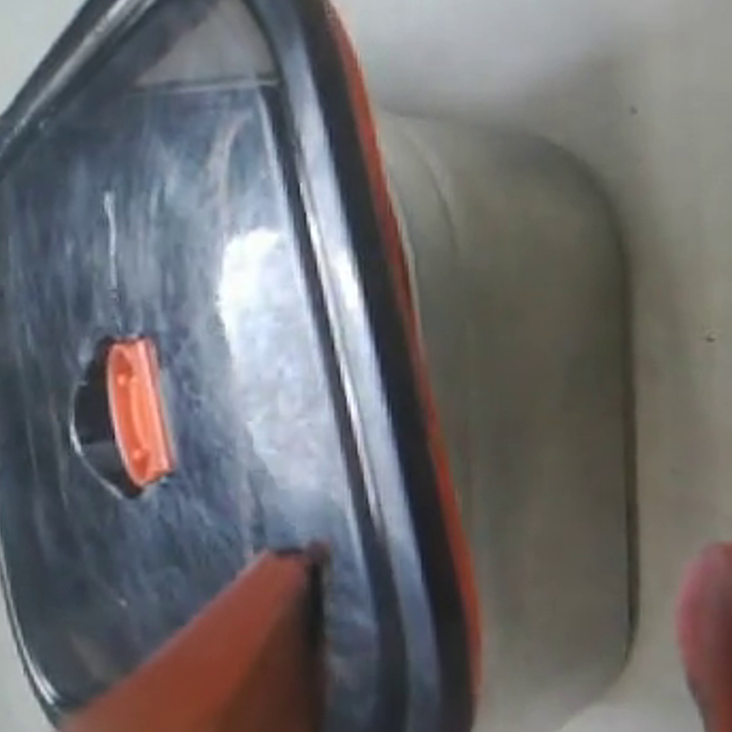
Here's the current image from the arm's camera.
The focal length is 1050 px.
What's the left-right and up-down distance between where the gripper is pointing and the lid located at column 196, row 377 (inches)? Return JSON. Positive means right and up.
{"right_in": -2, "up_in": 0}
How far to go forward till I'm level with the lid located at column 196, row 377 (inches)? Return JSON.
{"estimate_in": 3}
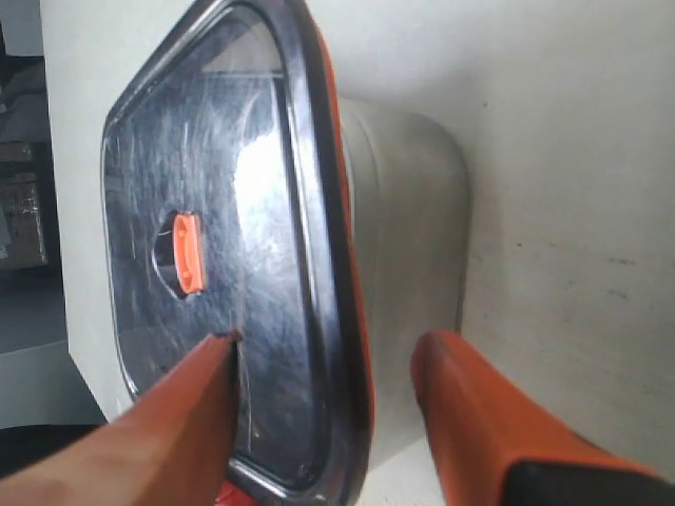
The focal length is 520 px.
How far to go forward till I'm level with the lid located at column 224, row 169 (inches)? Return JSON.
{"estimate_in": 2}
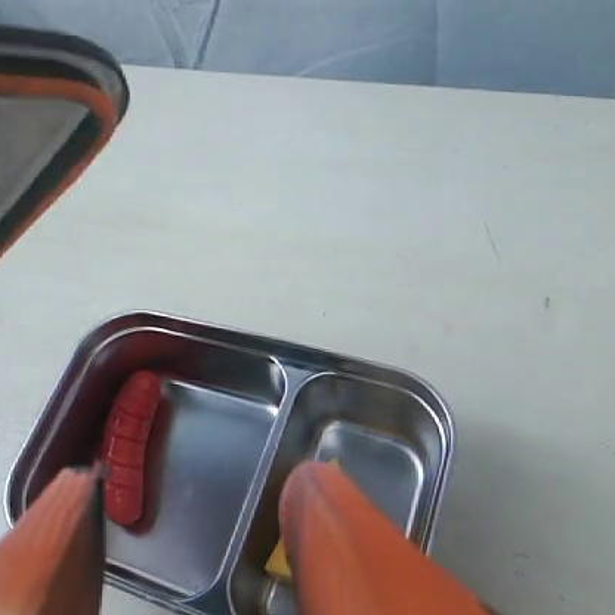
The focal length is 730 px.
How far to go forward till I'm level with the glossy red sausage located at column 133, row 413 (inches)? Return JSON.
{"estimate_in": 12}
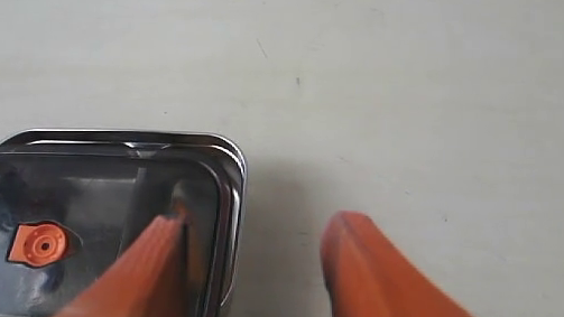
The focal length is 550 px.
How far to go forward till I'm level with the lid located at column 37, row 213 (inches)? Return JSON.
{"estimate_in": 10}
